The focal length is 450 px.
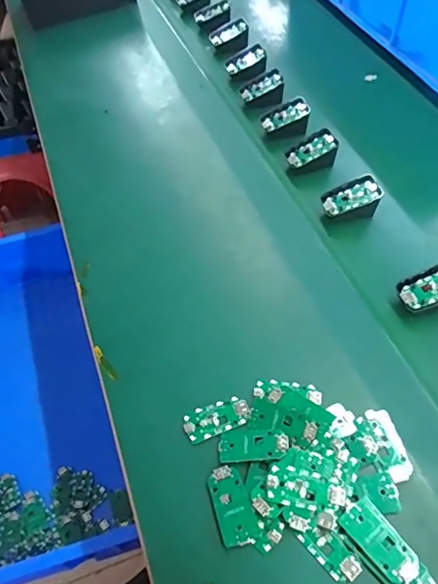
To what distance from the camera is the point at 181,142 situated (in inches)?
27.21

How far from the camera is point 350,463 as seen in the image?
40.1 cm

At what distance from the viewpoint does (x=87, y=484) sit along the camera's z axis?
77.5cm

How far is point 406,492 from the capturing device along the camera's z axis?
1.274ft

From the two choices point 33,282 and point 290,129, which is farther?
point 33,282

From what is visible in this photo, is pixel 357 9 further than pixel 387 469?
Yes

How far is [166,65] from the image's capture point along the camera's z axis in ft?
2.769

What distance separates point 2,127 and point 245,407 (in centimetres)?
97.7

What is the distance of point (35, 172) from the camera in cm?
126.4

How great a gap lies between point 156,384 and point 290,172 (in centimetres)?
36.7

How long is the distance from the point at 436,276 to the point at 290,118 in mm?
331

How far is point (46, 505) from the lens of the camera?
756 mm

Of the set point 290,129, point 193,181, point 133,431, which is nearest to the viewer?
point 133,431

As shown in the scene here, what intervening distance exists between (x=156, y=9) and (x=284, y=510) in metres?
0.969

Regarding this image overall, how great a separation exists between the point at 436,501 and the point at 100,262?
0.430m

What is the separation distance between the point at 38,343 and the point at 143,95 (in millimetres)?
556

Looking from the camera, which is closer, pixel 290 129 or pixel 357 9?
pixel 290 129

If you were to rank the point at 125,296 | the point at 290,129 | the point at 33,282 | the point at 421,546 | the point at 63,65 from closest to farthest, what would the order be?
the point at 421,546 → the point at 125,296 → the point at 290,129 → the point at 63,65 → the point at 33,282

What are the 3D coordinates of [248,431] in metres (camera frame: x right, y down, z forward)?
(0.028, 0.132, 0.428)

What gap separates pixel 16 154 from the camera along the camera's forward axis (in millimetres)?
1140

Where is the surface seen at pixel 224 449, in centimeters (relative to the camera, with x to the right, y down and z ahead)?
(0.5, 14.7, 42.0)

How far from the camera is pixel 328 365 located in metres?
0.514

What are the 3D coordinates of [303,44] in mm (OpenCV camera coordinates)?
(167, -492, 931)
